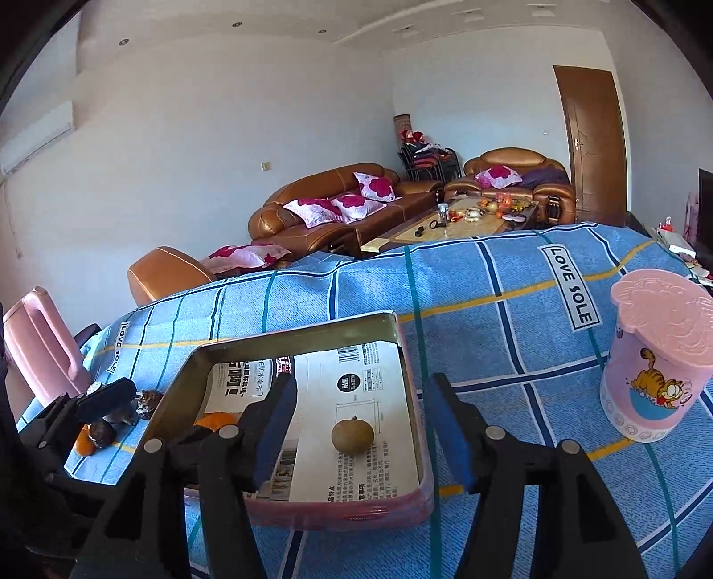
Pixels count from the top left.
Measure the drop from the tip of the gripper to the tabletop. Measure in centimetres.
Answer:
The tips are 6.6 centimetres up.
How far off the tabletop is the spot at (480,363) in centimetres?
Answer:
Its height is 0.0 centimetres.
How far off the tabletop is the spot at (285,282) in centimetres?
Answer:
Its height is 4.7 centimetres.
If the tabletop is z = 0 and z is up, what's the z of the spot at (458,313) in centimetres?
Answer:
Its height is 2.0 centimetres.
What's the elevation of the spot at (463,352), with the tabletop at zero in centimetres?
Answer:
Its height is 0.0 centimetres.
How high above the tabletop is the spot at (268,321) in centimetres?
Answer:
Its height is 2.4 centimetres.
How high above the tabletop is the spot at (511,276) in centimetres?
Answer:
Its height is 3.9 centimetres.
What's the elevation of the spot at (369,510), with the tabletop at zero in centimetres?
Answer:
It's 4.2 centimetres up.
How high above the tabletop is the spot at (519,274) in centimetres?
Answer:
Its height is 4.1 centimetres.
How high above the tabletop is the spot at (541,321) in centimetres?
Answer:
Its height is 1.6 centimetres.
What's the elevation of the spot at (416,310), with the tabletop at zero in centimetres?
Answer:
Its height is 2.2 centimetres.
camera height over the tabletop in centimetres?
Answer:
It's 16.5 centimetres up.
